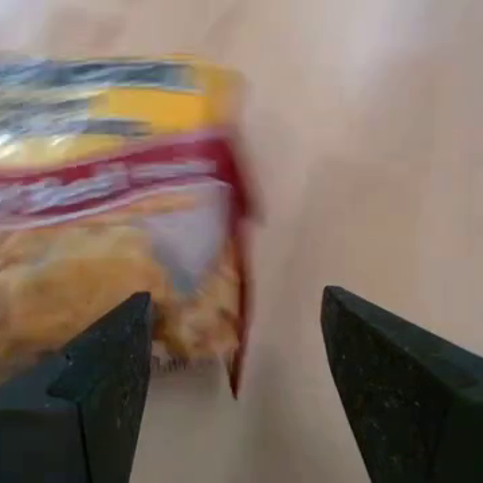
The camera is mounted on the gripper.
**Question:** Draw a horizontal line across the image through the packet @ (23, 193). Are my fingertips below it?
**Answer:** Yes.

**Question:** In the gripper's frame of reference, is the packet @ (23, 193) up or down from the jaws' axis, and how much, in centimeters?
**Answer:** Move the gripper 2.7 centimeters up.

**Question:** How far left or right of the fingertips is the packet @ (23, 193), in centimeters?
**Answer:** Maybe 5.6 centimeters to the left.

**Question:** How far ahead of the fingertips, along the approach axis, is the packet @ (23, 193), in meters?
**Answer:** Roughly 0.018 meters ahead of the tips.

